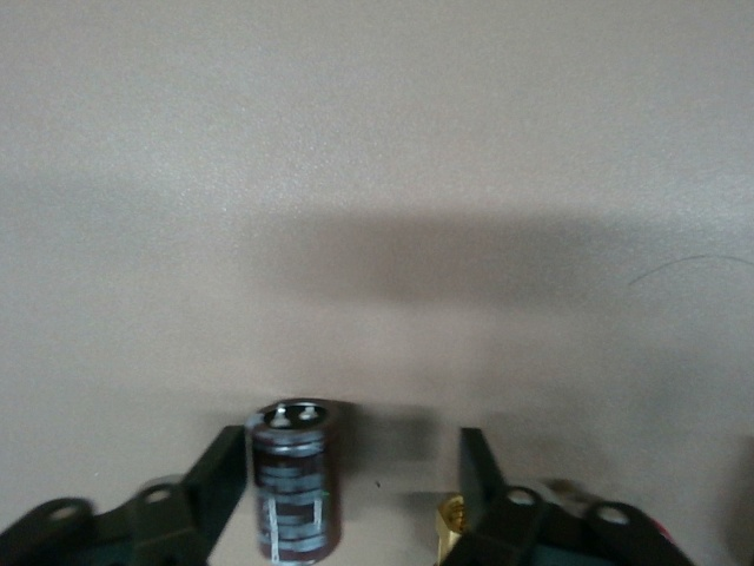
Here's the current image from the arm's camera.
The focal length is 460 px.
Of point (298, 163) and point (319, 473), point (319, 473) is higher.
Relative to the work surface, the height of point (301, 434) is 2.7 cm.
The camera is 15.8 cm above the work surface.
